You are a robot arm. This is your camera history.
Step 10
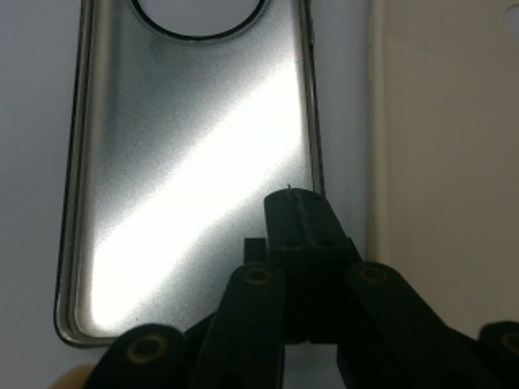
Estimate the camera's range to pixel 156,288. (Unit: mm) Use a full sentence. Measured from the camera, pixel 156,288 is 109 millimeters away.
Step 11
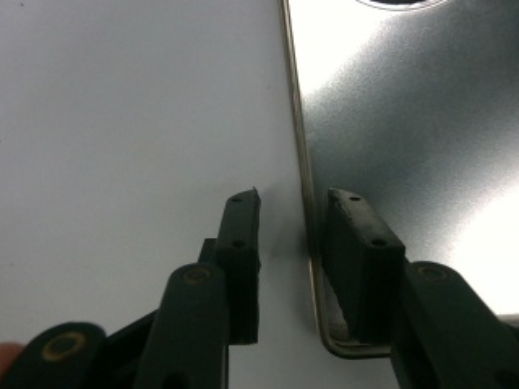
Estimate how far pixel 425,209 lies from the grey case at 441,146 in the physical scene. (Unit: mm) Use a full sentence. Measured in 3D, the distance from the grey case at 441,146 to pixel 425,209 is 20 millimeters.
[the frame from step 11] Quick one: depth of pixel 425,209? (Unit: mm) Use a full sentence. The distance from the camera to pixel 425,209 comes out to 109 millimeters.
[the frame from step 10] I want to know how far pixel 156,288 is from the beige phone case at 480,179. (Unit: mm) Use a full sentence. The beige phone case at 480,179 lies at a distance from pixel 156,288 of about 114 millimeters.
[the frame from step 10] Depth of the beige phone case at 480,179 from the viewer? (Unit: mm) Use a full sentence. The camera depth at the beige phone case at 480,179 is 119 millimeters.
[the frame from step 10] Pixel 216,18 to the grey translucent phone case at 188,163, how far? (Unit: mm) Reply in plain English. Straight-line distance, pixel 216,18 to the grey translucent phone case at 188,163: 59 millimeters.
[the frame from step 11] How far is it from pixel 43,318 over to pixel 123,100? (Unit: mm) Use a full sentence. The direct distance between pixel 43,318 and pixel 123,100 works out to 83 millimeters.
